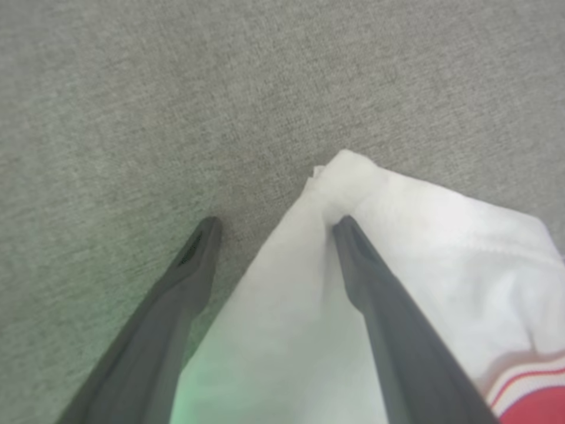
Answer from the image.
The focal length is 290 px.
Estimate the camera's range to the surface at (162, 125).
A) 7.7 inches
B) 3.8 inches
B

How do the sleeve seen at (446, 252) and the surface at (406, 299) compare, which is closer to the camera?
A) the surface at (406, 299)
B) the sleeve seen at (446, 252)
A

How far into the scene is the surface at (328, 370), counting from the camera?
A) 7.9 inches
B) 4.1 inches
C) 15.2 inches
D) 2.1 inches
B

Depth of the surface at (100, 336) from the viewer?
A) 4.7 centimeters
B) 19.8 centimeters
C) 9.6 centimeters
C

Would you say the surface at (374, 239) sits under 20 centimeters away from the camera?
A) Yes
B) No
A

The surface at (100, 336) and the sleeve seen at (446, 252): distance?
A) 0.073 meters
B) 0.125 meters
B

